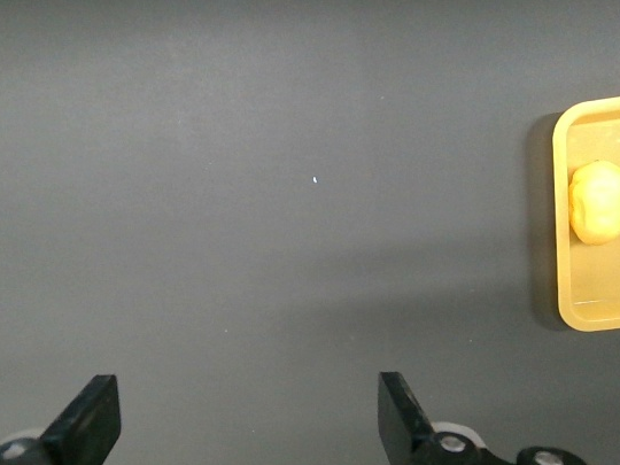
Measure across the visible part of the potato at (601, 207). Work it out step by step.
Physical size ≈ 9.1 cm
Opposite edges: (601, 160), (601, 243)
Size in pixels = 243 - 160 = 83 px
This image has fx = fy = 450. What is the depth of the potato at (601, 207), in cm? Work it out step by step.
Distance from the camera = focal length · physical size / size in pixels = 450 · 9.1 / 83 = 49.3 cm
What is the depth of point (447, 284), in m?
0.542
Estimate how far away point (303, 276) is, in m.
0.547
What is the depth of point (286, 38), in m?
0.503
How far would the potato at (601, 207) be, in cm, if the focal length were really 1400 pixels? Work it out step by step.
Distance from the camera = focal length · physical size / size in pixels = 1400 · 9.1 / 83 = 153.5 cm
